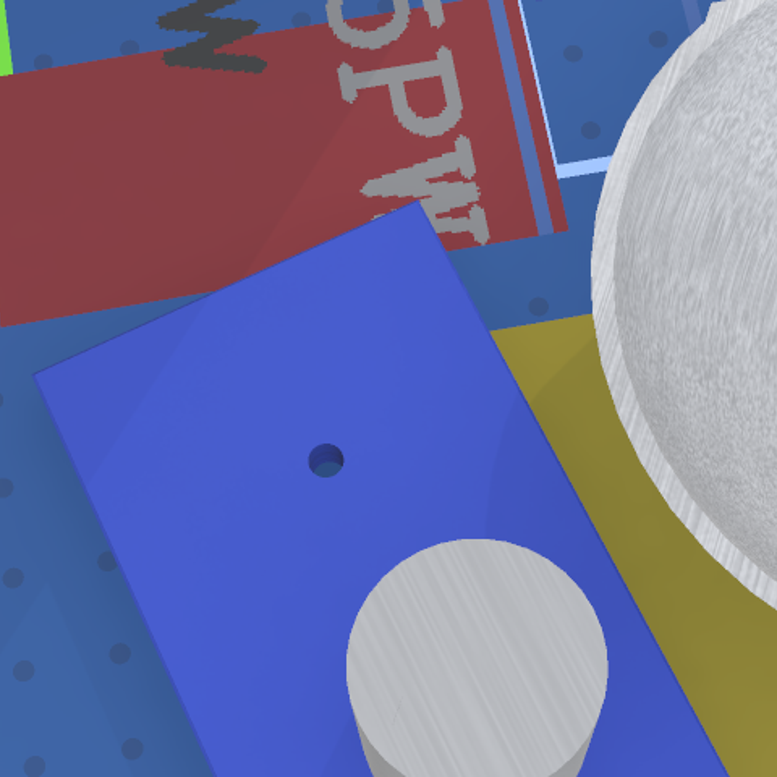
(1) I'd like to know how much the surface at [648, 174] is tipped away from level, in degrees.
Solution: 58
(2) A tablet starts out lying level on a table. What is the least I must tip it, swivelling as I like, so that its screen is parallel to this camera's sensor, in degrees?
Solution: 20
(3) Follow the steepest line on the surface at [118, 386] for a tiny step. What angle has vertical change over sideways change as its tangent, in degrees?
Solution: 0
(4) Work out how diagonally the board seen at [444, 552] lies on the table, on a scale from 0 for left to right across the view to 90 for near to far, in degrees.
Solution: 64
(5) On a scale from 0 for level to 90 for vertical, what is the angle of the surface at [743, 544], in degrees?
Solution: 58
